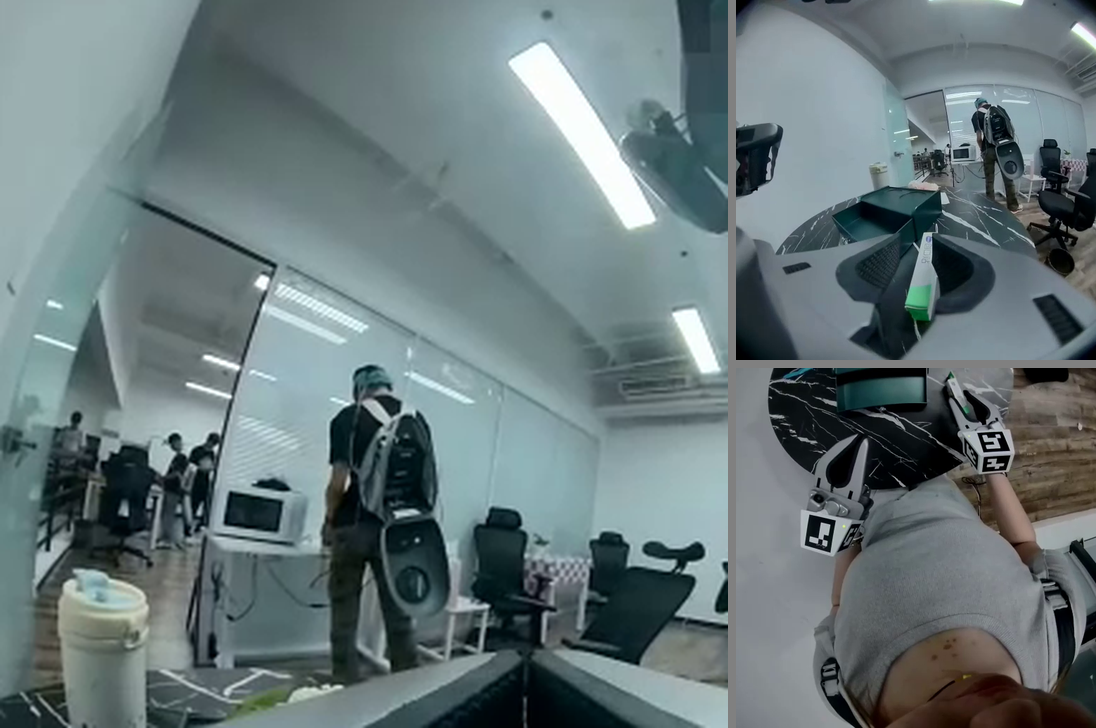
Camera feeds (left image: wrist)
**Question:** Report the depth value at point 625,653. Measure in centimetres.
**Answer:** About 100.5 cm.

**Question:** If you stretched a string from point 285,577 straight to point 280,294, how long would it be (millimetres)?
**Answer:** About 1631 mm.

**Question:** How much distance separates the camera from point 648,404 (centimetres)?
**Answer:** About 365.1 cm.

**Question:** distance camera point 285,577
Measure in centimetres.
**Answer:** About 176.6 cm.

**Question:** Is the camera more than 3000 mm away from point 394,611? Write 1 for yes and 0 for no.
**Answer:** 0

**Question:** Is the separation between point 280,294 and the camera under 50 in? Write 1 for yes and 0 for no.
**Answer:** 0

